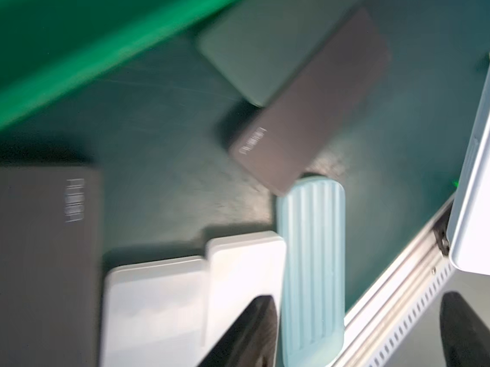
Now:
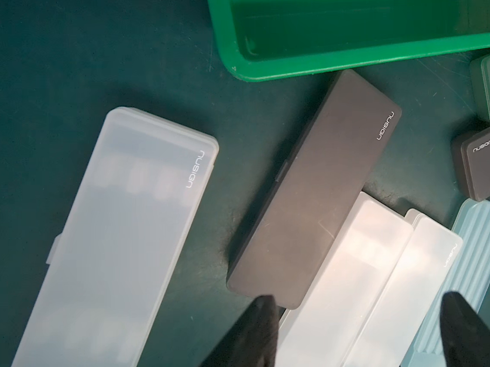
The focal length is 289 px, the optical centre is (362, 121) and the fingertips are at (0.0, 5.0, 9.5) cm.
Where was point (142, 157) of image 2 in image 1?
out of view
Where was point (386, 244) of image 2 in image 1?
[186, 302]
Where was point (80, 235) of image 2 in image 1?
out of view
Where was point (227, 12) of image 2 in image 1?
out of view
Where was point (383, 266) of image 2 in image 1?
[191, 325]
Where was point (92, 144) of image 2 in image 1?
out of view
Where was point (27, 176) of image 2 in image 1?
out of view
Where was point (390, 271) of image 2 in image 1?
[204, 322]
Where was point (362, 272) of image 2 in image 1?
[166, 346]
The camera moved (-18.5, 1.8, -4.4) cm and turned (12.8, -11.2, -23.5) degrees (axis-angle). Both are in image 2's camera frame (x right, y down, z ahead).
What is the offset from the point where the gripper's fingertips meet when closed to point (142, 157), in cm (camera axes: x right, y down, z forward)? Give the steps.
In image 1: out of view, so can't triangulate
Estimated depth ≈ 19.7 cm
Right of the camera ≈ -15.0 cm
Down from the camera ≈ 2.3 cm
Offset = (right, down, depth) − fingertips = (-15.0, 2.3, 19.7) − (0.0, 5.0, 9.5) = (-15.0, -2.7, 10.2) cm
If I closed now, would that point be between the fingertips? no
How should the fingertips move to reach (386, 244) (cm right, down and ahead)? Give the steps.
In image 1: (186, 302)
Lens distortion: small
With the camera's turn undone = (186, 302) rotated by (-12.8, 11.2, 23.5) degrees = (168, 292)
Parallax in x = 168 − 386 = -218 px
Pixels from centre = 168 − 362 = -194 px
Depth = (focal length × move right − pixels from centre × move ahead) ÷ parallax = (289 × (-18.5) − (-194) × (-4.4)) ÷ (-218) = (-5346.5 − 853.6) ÷ (-218) = -6200.1 ÷ (-218) = 28.4 cm
Right of the camera ≈ 2.4 cm
Down from the camera ≈ 11.3 cm
Offset = (right, down, depth) − fingertips = (2.4, 11.3, 28.4) − (0.0, 5.0, 9.5) = (2.4, 6.3, 18.9) cm
If I closed now, would that point be between the fingertips? no
